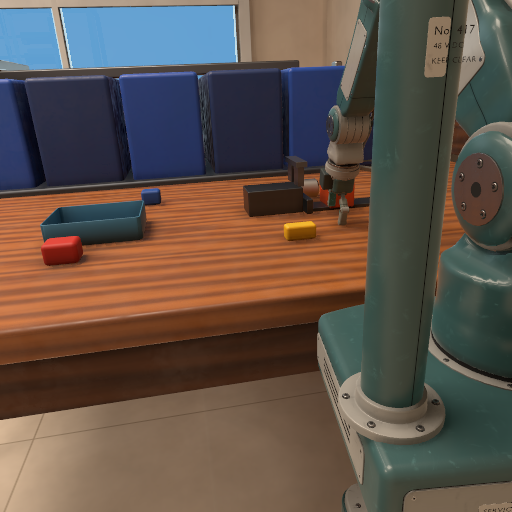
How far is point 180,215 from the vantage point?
1.032 meters

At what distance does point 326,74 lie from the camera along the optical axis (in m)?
1.390

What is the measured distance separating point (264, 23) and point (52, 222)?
12.442ft

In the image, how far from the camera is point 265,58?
13.475 ft

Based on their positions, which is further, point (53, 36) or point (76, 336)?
point (53, 36)

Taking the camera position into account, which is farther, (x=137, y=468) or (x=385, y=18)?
(x=137, y=468)

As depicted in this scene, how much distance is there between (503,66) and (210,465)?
4.391 feet

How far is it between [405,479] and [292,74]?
51.08 inches

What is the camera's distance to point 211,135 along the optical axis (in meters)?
1.426

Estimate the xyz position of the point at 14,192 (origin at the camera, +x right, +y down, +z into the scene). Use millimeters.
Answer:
(-747, -196, 1315)

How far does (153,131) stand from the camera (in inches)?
53.30

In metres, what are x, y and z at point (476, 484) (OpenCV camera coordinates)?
(0.165, 0.171, 0.318)

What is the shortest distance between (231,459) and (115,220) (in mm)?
922

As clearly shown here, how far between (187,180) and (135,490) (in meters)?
0.971

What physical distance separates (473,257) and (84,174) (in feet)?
4.071

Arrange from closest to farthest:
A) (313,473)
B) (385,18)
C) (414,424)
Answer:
(385,18)
(414,424)
(313,473)

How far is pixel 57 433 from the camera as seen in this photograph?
151.3cm

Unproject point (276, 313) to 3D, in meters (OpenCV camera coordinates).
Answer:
(0.029, 0.082, 0.604)

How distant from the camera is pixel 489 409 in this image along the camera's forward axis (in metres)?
0.367

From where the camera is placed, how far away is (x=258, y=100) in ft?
4.526

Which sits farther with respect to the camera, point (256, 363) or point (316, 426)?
point (316, 426)

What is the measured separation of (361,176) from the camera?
1383 millimetres

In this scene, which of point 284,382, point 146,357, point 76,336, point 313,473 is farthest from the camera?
point 284,382
